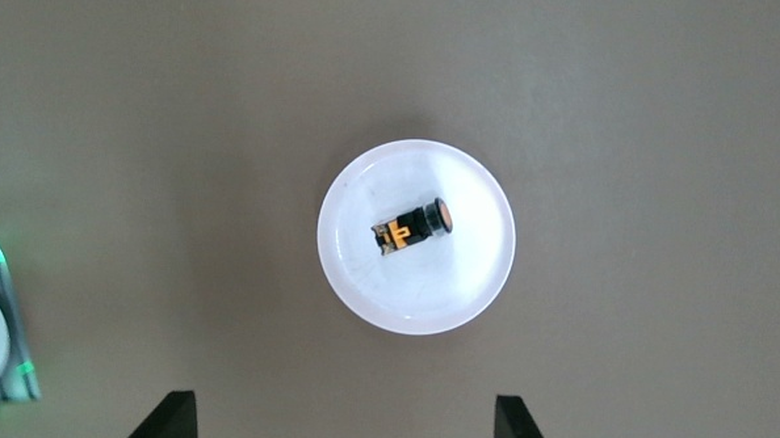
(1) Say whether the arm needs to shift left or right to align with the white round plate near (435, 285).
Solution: Right
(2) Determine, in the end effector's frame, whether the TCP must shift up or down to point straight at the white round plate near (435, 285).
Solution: Down
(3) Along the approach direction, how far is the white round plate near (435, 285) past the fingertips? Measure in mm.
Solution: Around 325mm
